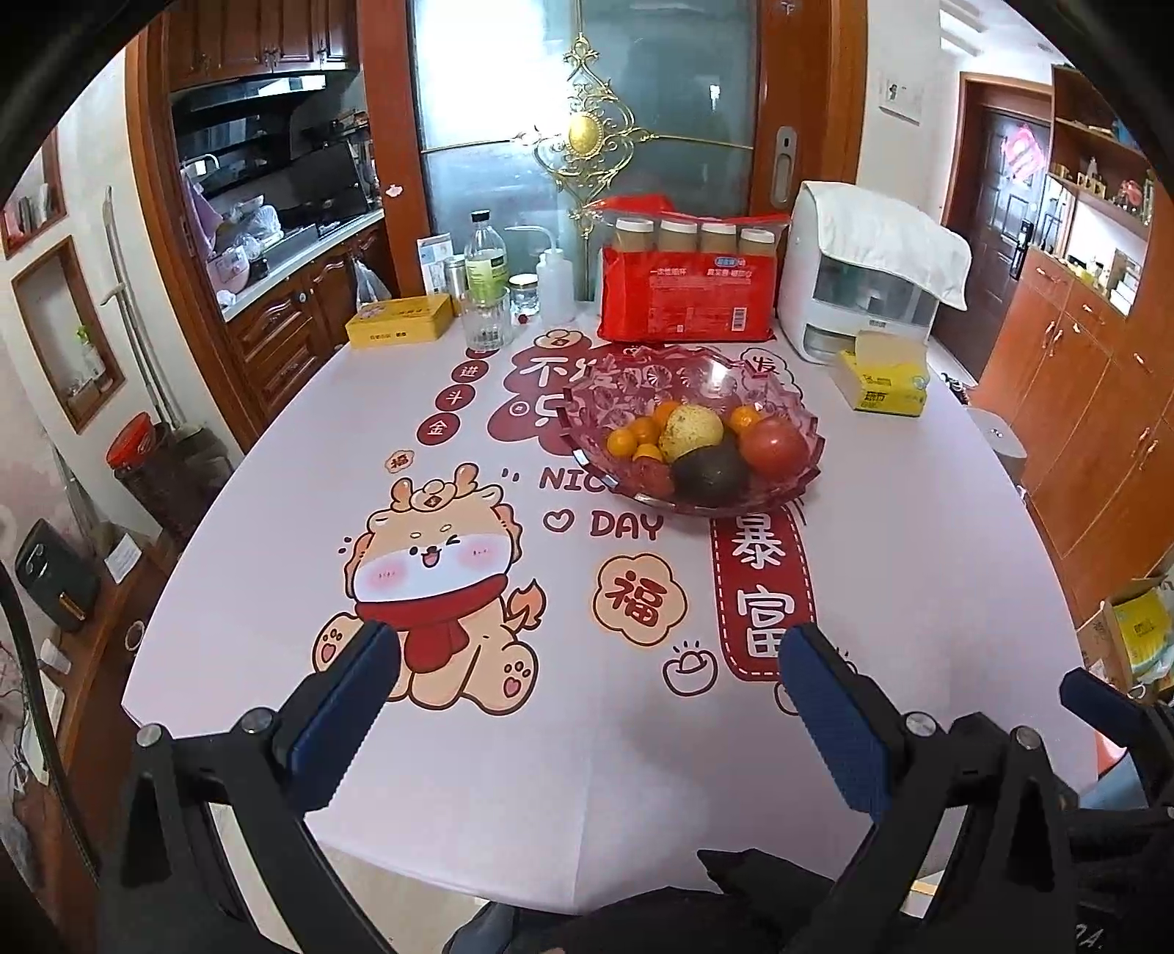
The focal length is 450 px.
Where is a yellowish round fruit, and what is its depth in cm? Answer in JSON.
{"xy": [690, 430], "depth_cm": 42.6}
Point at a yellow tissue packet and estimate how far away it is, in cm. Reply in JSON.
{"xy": [885, 382], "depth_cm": 53.2}
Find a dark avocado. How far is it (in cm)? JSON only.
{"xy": [710, 472], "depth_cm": 38.1}
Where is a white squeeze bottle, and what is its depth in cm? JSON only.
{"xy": [555, 283], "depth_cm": 68.6}
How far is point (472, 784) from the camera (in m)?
0.28
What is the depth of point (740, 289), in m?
0.62
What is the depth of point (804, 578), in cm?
38.8
